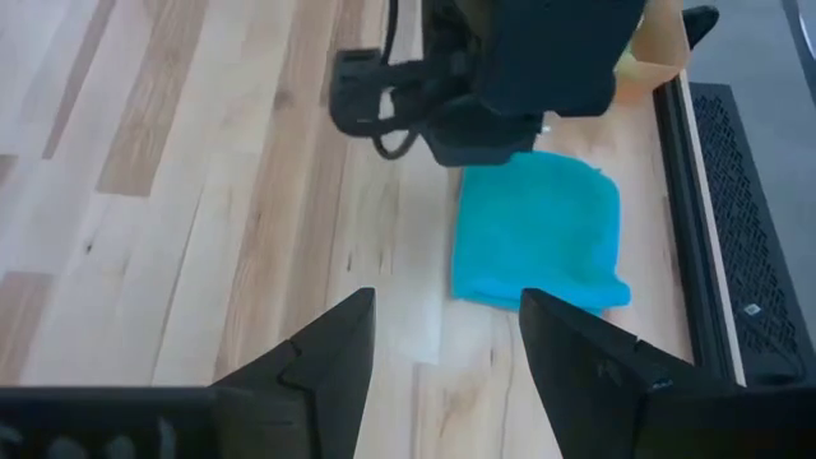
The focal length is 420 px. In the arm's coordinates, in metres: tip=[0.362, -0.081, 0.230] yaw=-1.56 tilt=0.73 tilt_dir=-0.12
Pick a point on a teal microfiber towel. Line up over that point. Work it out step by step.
Teal microfiber towel: at (537, 241)
Spot straight below the gripper: (386, 360)
Offset right in the picture ≈ 0.130 m
Offset up in the picture ≈ 0.102 m
Picture right, in the arm's axes = (cos(yaw), sin(yaw)) = (cos(-1.56), sin(-1.56)) = (0.011, -1.000)
Picture up, in the arm's axes = (-sin(yaw), cos(yaw)) = (1.000, 0.011)
Move = offset right × picture right + offset up × picture up = 0.130 × (0.011, -1.000) + 0.102 × (1.000, 0.011) = (0.103, -0.129) m
Target = tip + move = (0.362, -0.081) + (0.103, -0.129) = (0.465, -0.210) m
Length of the move = √(0.103² + (-0.129)²) = 0.165 m
Lined up before the move (within 0.02 m)? 0.165 ≥ 0.02, so no
